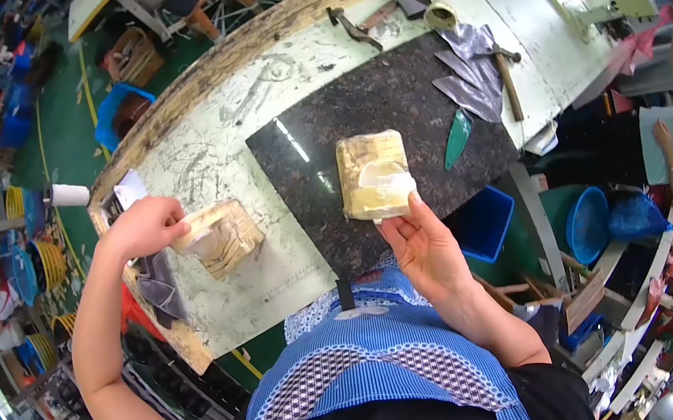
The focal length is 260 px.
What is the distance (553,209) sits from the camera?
1.285m

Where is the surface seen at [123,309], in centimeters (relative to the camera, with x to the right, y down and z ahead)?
(-78.5, 35.6, 66.2)

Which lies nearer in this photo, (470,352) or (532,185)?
(470,352)

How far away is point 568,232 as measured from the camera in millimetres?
1208

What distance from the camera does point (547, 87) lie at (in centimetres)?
48.7

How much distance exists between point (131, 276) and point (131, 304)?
0.359 metres

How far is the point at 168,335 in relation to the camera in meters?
0.481

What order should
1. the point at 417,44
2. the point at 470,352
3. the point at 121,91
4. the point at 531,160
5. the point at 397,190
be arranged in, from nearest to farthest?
the point at 470,352, the point at 397,190, the point at 417,44, the point at 531,160, the point at 121,91

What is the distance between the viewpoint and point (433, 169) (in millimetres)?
491

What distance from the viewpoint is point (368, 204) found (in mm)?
303

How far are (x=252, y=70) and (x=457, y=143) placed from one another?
461 mm

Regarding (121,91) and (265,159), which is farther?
(121,91)

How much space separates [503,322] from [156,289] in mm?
655

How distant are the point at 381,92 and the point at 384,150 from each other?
17.8cm

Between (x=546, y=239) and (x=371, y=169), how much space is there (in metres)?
1.279

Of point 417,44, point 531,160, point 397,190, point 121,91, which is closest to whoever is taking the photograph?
point 397,190

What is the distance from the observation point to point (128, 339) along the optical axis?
0.908m

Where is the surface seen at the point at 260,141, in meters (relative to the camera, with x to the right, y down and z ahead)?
(-0.151, -0.137, 0.491)

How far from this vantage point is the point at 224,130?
1.665ft

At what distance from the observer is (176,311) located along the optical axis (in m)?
0.524

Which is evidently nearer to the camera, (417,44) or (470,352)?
(470,352)

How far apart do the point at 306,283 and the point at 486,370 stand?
0.406 metres

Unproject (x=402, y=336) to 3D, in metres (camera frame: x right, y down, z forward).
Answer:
(0.074, 0.144, 0.264)
